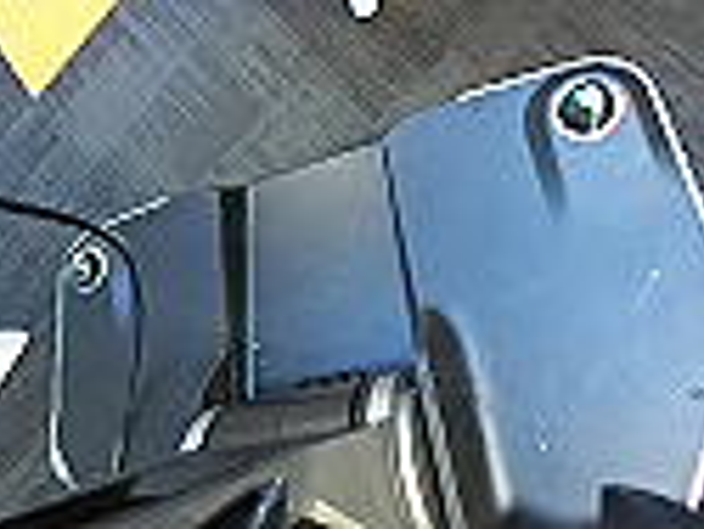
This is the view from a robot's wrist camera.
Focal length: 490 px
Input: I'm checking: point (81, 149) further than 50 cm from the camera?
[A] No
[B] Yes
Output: B
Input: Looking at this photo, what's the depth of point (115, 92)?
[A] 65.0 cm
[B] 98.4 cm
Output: B
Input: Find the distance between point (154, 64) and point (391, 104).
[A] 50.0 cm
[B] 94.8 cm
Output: A
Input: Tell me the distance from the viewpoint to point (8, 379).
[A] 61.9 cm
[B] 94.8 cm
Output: B
